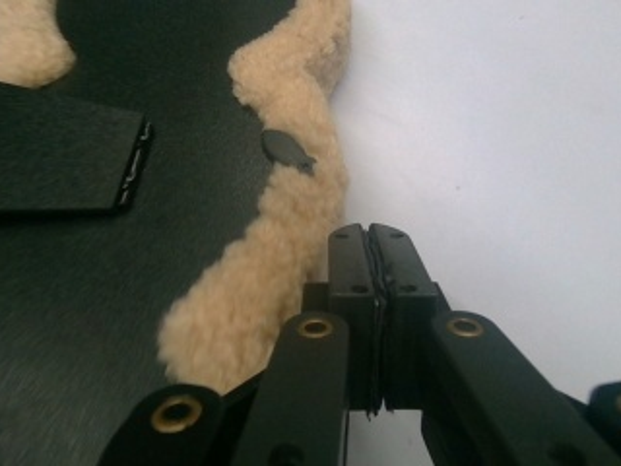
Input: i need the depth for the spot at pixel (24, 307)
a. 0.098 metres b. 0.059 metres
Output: a
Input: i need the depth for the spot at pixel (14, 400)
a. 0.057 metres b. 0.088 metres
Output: b
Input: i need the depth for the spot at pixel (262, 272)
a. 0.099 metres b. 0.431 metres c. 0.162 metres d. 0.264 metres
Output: a
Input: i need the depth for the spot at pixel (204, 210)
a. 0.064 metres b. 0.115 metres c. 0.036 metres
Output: b
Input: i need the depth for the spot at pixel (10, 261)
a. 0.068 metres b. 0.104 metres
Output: b
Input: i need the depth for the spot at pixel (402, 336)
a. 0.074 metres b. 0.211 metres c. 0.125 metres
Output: a
